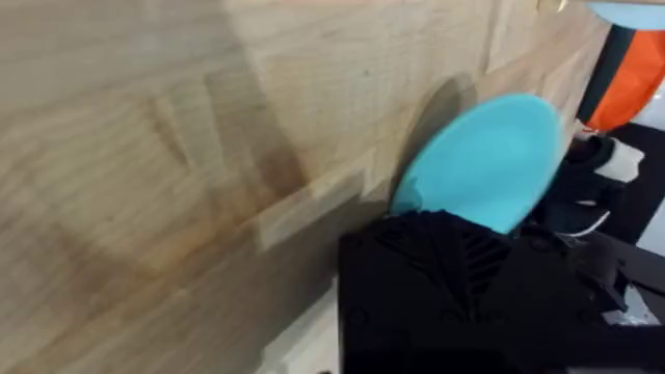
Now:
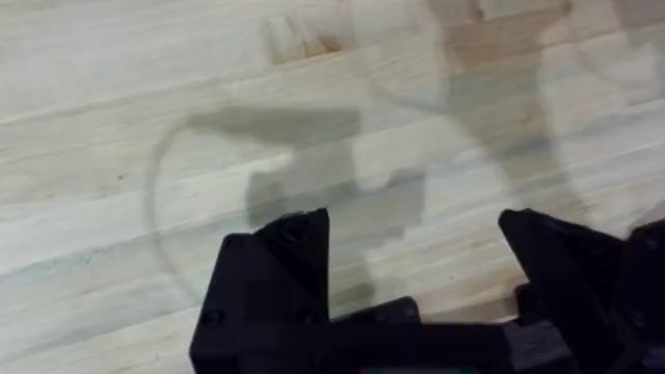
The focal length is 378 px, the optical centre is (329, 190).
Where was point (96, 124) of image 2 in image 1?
out of view
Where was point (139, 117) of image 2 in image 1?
out of view
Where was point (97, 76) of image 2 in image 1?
out of view
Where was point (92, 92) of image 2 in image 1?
out of view
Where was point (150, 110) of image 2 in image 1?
out of view
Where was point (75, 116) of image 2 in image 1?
out of view
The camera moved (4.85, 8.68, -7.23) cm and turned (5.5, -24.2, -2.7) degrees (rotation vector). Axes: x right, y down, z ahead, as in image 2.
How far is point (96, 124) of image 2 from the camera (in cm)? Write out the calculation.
Same point in image 1: out of view, so can't triangulate
Depth ≈ 24.6 cm
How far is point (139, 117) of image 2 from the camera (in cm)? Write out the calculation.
Same point in image 1: out of view, so can't triangulate
Depth ≈ 25.6 cm
